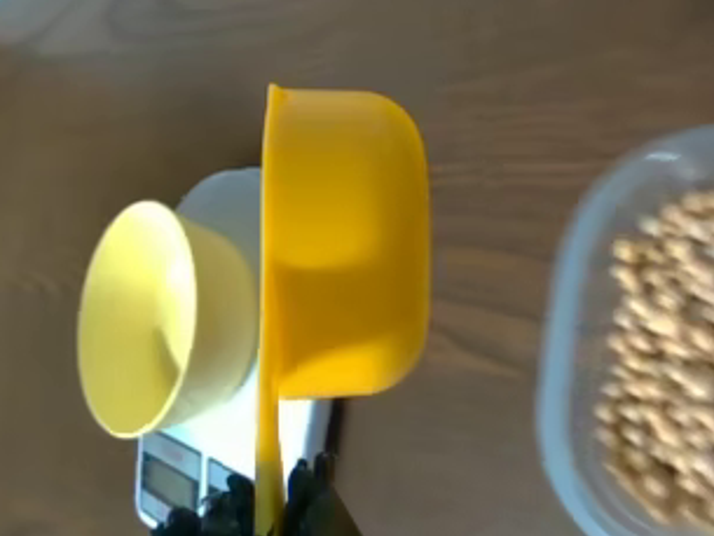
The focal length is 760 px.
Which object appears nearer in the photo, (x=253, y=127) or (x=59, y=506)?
(x=253, y=127)

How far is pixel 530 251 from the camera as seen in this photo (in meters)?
0.319

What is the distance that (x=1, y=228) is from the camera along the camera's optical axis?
75.9 centimetres

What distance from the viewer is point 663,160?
21.1 centimetres

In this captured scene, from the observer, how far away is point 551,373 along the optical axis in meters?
0.223

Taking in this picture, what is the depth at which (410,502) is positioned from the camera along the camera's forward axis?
0.339m

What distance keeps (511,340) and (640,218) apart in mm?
105

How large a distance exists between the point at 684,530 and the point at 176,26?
0.481 m

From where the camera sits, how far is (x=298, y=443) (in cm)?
36.2

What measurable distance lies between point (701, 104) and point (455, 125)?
106mm

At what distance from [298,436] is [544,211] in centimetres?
15.3

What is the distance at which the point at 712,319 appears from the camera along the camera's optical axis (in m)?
0.214

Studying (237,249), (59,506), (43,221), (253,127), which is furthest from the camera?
(43,221)

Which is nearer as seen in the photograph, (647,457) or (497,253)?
(647,457)

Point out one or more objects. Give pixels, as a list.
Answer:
- yellow scoop (345, 235)
- clear tub (577, 368)

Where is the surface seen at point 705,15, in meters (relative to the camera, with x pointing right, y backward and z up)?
(0.121, -0.286, 0.089)

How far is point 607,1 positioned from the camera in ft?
1.028

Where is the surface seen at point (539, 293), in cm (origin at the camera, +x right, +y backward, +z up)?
(7.1, -31.3, -1.0)
